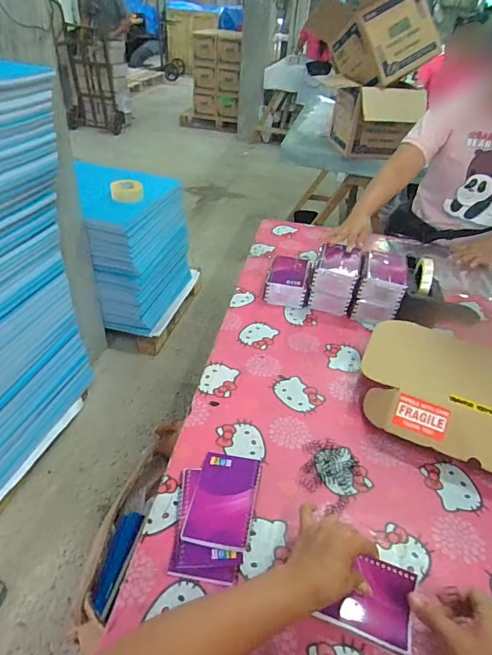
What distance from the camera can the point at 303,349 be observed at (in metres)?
0.83

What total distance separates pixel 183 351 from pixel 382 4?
5.754 feet

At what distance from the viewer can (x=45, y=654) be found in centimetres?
110.6

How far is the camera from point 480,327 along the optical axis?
1014mm

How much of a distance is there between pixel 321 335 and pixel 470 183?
0.71 metres

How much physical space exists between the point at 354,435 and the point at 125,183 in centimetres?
152.3

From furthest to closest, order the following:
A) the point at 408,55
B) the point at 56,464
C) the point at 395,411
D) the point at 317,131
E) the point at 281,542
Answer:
1. the point at 317,131
2. the point at 408,55
3. the point at 56,464
4. the point at 395,411
5. the point at 281,542

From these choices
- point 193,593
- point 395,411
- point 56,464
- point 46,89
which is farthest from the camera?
point 56,464

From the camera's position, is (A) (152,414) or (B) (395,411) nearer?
(B) (395,411)

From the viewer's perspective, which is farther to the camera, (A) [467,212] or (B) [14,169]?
(A) [467,212]

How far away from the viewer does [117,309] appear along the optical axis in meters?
1.90

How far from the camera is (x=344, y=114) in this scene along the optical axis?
2.01 metres

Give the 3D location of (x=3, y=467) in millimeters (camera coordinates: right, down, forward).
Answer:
(-776, 448, 1309)

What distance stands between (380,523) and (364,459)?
9.9cm

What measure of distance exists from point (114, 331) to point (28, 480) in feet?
2.52

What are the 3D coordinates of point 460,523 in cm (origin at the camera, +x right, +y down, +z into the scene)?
(29.4, 27.0, 56.1)

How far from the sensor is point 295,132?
2.23 meters

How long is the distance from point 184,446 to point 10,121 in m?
0.89

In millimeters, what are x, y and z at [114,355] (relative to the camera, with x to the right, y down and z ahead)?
(-640, 135, 1986)

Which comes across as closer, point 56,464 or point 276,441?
point 276,441

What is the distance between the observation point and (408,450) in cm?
63.3

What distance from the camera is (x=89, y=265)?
174.5cm

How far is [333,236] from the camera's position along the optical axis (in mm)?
948
